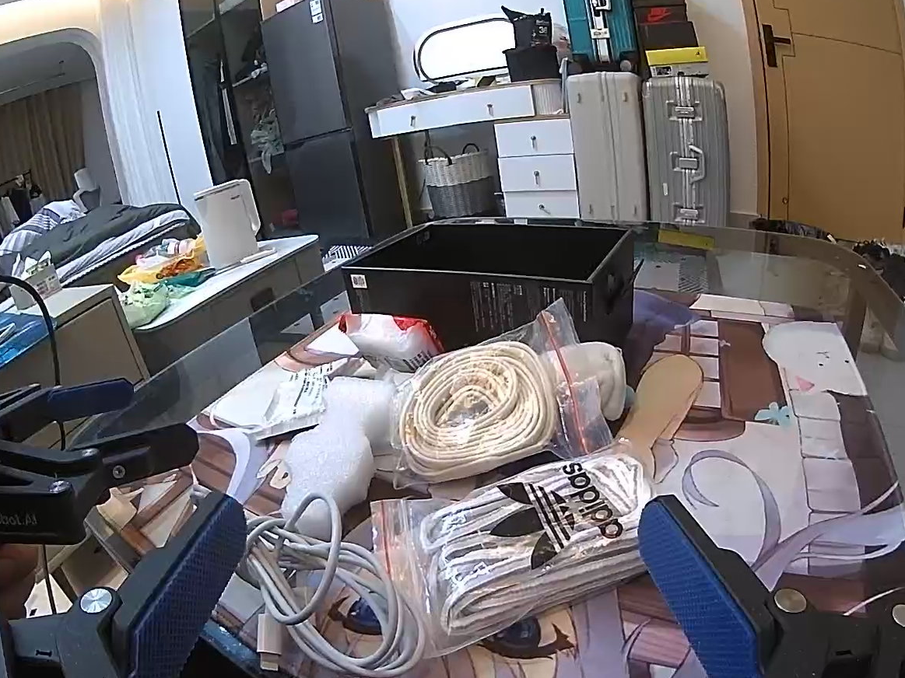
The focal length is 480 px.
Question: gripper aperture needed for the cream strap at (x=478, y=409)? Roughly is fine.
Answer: 8 centimeters

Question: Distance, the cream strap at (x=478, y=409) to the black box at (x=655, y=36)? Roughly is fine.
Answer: 204 centimeters

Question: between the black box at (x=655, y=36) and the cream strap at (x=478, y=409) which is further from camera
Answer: The black box

